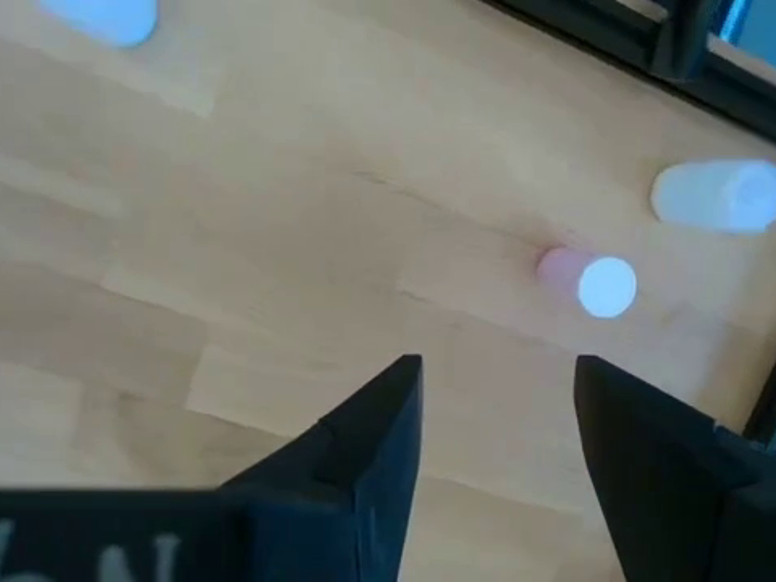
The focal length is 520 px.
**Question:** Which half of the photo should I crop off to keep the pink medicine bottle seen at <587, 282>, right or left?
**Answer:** left

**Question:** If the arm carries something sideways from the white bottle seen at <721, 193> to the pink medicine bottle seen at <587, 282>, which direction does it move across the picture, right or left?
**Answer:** left

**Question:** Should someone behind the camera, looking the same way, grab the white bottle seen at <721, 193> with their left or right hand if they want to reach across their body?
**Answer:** left

